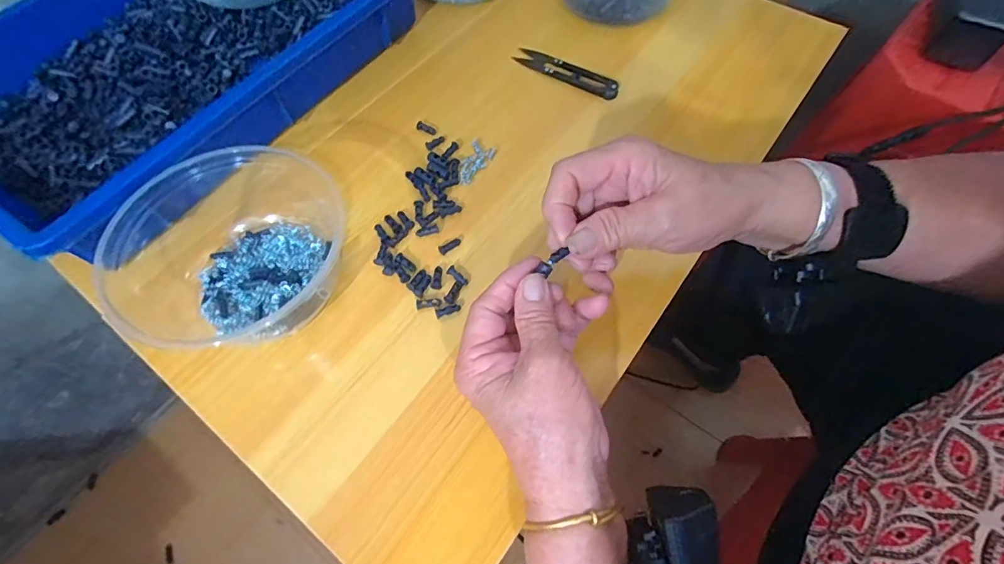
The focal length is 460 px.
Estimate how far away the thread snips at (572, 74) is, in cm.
40.9
